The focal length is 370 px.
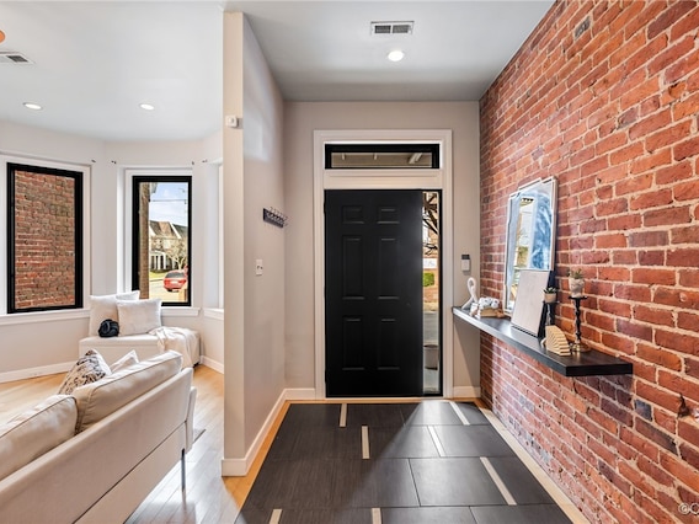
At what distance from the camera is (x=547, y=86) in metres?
2.31

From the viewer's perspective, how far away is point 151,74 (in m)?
3.21

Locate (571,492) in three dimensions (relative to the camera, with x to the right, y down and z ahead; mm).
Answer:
(1226, 1271, 2000)

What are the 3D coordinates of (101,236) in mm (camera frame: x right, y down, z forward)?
(-3231, -330, 4960)

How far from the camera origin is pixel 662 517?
1398mm

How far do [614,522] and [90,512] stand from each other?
2.22 metres

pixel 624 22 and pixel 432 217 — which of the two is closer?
pixel 624 22

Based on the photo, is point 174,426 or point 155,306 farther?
point 155,306

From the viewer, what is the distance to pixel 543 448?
7.61ft

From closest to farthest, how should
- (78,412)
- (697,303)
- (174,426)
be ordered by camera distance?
1. (697,303)
2. (78,412)
3. (174,426)

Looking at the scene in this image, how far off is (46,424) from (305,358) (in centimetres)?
240

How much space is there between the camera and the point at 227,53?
2315mm

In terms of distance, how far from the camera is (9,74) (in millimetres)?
3245

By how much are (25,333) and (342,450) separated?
13.8 feet

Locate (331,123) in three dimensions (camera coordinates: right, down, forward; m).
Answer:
(-0.17, -1.36, 3.64)

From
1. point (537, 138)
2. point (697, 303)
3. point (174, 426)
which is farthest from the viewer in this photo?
point (537, 138)

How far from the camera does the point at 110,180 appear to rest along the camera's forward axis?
4.98 metres

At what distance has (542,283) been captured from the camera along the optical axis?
2.20 meters

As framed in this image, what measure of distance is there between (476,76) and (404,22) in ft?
3.32

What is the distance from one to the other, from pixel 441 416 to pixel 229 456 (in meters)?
1.74

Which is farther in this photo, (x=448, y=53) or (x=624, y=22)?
(x=448, y=53)

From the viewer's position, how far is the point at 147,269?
5142mm

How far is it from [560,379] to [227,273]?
2.11m
